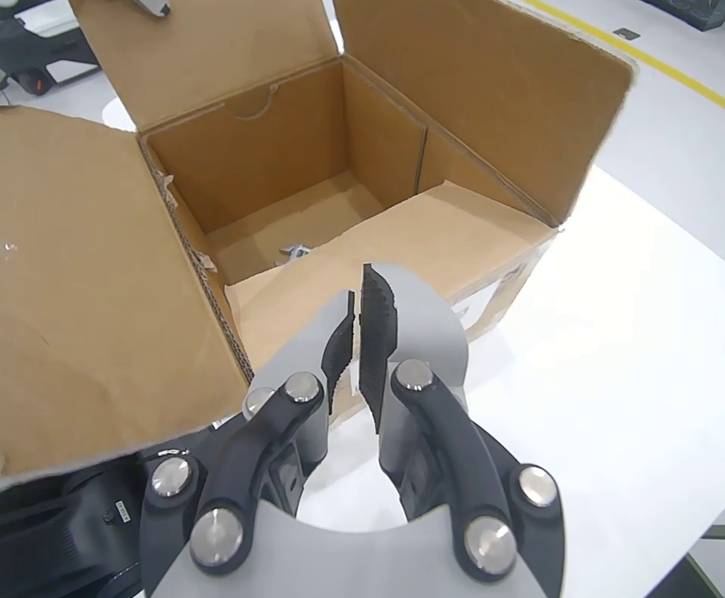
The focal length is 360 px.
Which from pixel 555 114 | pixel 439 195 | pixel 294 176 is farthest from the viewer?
pixel 294 176

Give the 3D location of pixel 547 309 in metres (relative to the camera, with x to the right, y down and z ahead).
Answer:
(0.201, 0.015, 0.396)

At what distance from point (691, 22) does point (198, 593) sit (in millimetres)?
3079

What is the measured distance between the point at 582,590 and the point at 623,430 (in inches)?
5.54

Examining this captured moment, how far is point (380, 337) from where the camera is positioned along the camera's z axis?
106mm

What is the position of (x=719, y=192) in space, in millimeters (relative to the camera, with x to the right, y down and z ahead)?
(1329, -394, 1264)

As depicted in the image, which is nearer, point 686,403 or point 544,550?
point 544,550

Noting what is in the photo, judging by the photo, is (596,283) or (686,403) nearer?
(686,403)

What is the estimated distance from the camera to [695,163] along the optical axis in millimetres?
1337

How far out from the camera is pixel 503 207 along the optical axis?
263 mm

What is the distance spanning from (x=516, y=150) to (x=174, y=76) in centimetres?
31.2

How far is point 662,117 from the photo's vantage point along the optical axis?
147.2 cm

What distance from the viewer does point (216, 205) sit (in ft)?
1.424

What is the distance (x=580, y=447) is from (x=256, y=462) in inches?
14.05

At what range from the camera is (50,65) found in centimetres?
168.8

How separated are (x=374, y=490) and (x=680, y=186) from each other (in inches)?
64.20

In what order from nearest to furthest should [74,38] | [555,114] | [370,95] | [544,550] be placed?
[544,550], [555,114], [370,95], [74,38]

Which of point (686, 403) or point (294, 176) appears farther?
point (294, 176)

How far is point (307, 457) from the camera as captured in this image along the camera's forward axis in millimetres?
86

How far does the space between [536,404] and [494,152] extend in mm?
239

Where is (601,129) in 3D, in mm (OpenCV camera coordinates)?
(122, -86, 179)

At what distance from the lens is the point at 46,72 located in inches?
66.11

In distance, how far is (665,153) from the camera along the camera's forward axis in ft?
4.488
